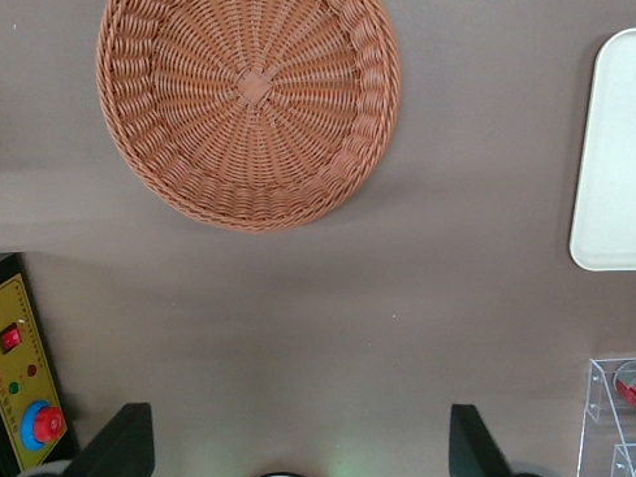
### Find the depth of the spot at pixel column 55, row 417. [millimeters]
627 mm

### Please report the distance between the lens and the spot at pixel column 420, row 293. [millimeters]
612 mm

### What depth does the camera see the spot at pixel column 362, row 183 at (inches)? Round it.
23 in

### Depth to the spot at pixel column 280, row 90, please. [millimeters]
535 mm

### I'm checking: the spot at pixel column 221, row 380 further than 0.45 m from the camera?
yes

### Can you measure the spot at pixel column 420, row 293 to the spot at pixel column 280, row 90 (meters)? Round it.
0.29 m

